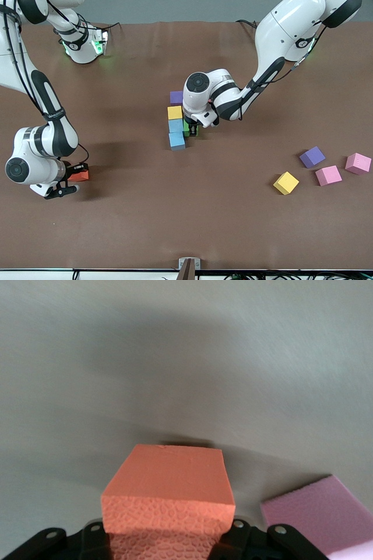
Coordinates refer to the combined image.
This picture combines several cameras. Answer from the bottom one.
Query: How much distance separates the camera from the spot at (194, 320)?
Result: 13.8 cm
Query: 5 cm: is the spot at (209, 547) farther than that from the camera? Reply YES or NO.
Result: YES
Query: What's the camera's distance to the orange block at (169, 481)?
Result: 11.1 cm
